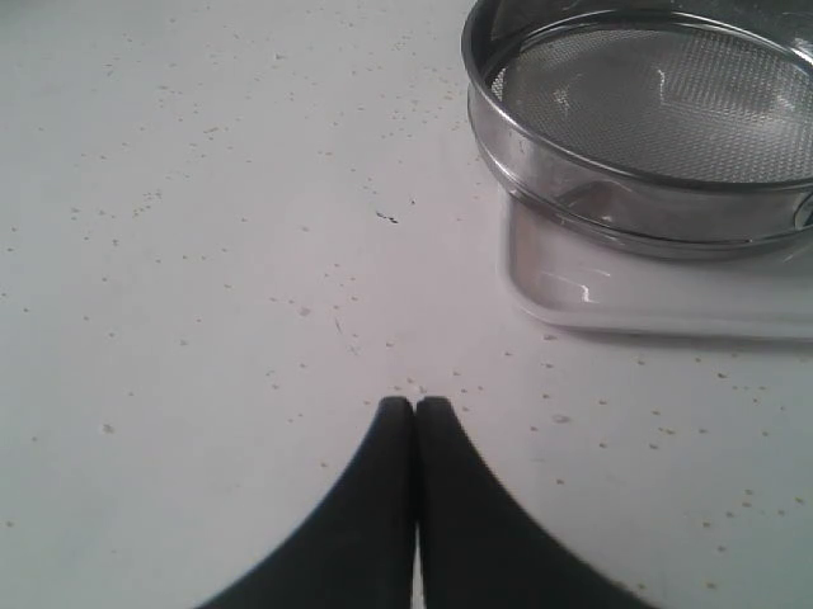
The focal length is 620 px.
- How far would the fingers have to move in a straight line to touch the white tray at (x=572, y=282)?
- About 181 millimetres
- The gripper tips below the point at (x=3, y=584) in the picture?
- No
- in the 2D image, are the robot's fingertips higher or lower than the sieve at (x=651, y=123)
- Lower
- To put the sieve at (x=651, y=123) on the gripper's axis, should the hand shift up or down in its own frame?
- Up
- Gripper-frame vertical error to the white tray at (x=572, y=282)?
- Down: 30 millimetres
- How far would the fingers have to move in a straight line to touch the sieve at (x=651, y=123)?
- About 269 millimetres
